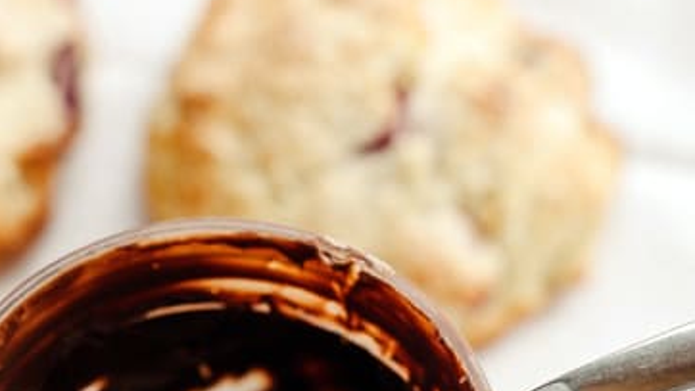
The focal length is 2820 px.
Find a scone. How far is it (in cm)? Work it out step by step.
Pixel: (390, 131)
Opposite edges: (179, 62), (605, 204)
Apparent span = sqrt((605 - 179)^2 + (204 - 62)^2) = 449 px
Real span: about 7.2 cm
Depth = focal length * real span / apparent span = 2820 * 7.2 / 449 = 45.2 cm
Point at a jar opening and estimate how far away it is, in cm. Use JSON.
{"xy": [231, 367], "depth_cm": 34.2}
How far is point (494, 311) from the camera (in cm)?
44.6
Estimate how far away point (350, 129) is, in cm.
44.9
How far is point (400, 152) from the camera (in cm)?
44.7
